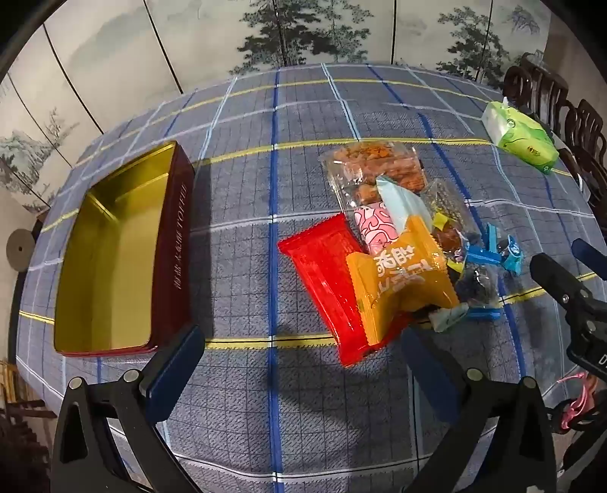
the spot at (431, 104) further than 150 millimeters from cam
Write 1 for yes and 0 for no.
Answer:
1
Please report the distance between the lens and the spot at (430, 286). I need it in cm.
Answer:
11.9 centimeters
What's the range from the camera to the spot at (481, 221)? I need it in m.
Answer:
0.191 meters
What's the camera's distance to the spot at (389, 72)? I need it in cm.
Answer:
37.4 centimeters
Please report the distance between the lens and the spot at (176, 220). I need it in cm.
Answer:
19.5 centimeters
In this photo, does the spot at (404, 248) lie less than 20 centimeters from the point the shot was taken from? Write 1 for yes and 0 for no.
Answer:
1
